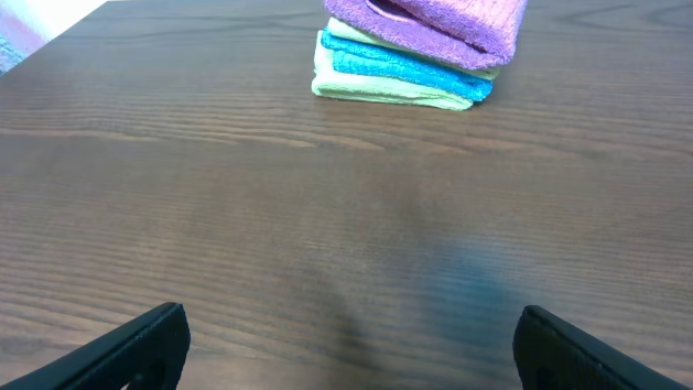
Query: distance camera point (277, 186)
A: 29.8 centimeters
B: 65.7 centimeters
C: 97.6 centimeters
D: 44.2 centimeters
Result: A
Query: I'm trying to figure out if point (647, 258) or point (143, 217) is closer to the camera. Which?
A: point (143, 217)
B: point (647, 258)
Result: B
Query: Which is at less depth: point (315, 154) or point (624, 339)?
A: point (624, 339)
B: point (315, 154)
Result: A
Query: Point (507, 49) is how far from the camera?
A: 48.2 centimeters
B: 27.4 centimeters
C: 15.6 centimeters
Result: B
Query: what depth is point (638, 274) at
A: 21.9 centimeters
B: 10.0 centimeters
Result: A
Query: Let me check the distance from point (624, 339) to point (143, 217).
A: 33.8 centimeters
B: 18.3 centimeters
Result: A
